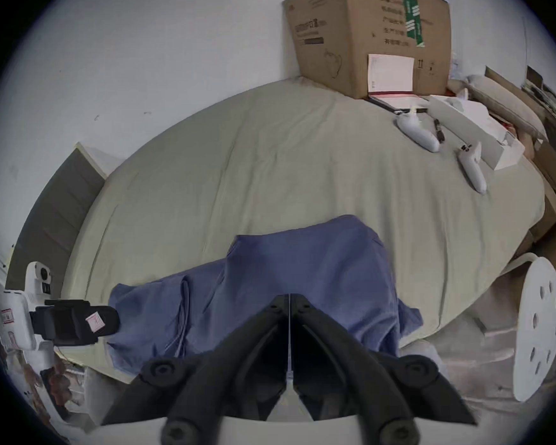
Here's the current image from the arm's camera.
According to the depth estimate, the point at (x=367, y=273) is 16.9 centimetres from the camera.
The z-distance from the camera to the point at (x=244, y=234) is 25.9 centimetres.
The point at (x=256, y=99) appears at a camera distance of 66.4 centimetres.
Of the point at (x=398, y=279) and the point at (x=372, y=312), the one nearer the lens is the point at (x=372, y=312).
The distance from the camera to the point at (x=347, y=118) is 38.9 centimetres.
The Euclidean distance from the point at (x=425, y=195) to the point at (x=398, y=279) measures 14.9 centimetres.
